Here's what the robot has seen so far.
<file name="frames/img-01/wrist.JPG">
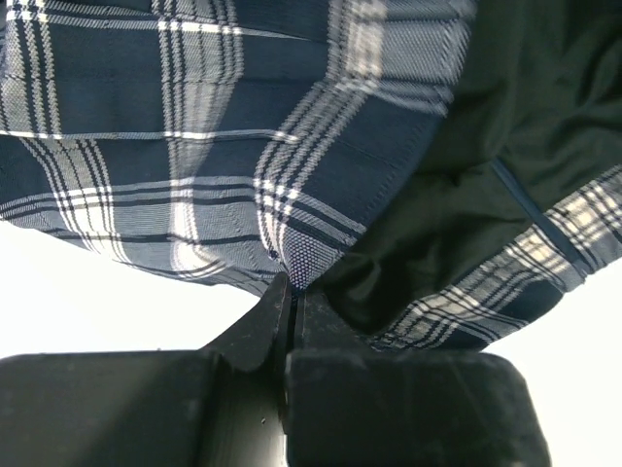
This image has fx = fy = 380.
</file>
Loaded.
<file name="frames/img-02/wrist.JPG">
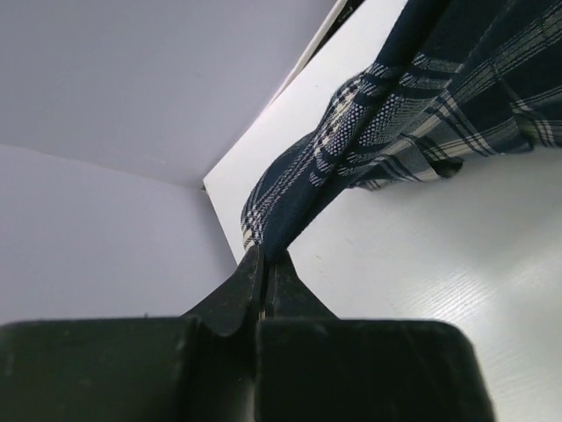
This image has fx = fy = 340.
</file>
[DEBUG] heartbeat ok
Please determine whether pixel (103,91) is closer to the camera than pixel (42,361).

no

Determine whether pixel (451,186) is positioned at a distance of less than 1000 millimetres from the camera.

yes

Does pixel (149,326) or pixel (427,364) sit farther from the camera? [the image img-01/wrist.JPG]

pixel (149,326)

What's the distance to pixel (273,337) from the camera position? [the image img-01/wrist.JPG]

about 84 millimetres

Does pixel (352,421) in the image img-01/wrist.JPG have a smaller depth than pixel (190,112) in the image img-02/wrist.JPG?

yes

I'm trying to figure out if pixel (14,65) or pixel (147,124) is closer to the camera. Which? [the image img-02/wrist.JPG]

pixel (14,65)

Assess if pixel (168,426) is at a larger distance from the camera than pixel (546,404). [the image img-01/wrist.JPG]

no

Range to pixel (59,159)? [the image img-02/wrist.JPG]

about 518 millimetres

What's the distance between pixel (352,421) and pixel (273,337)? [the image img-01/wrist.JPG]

about 56 millimetres

